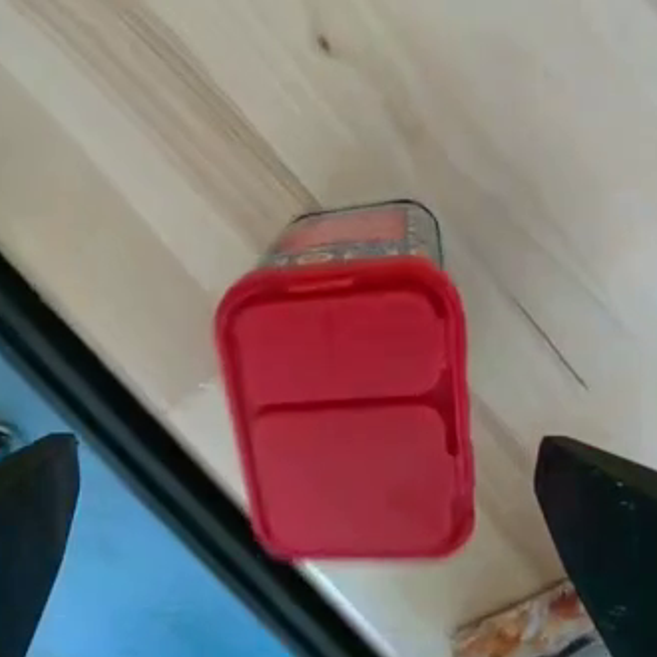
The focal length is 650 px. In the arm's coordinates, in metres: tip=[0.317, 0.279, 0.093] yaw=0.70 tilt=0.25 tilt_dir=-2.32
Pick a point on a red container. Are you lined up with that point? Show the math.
Red container: pixel (343, 317)
Spot straight below the gripper: (332, 411)
Gap right in the picture: about 0.001 m
Gap up in the picture: about 0.020 m
Picture right, in the arm's axes = (cos(yaw), sin(yaw)) = (cos(0.70), sin(0.70)) = (0.765, 0.644)
Picture up, in the arm's axes = (-sin(yaw), cos(yaw)) = (-0.644, 0.765)
Move = gap right * picture right + gap up * picture up = 0.001 * (0.765, 0.644) + 0.020 * (-0.644, 0.765) = (-0.012, 0.016) m
Goal = tip + move = (0.317, 0.279) + (-0.012, 0.016) = (0.305, 0.295) m
Distance to move = sqrt((-0.012)^2 + 0.016^2) = 0.02000 m
Lined up (within 0.02 m)? 0.02000 >= 0.02, so no
